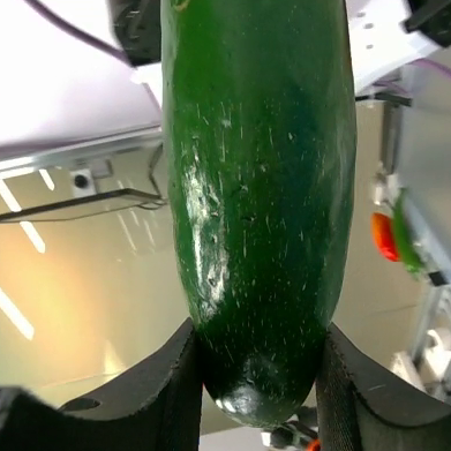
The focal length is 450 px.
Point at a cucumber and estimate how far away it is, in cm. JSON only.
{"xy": [260, 181], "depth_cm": 9.9}
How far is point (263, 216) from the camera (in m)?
0.10
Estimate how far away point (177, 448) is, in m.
0.09
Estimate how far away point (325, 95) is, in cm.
9.6
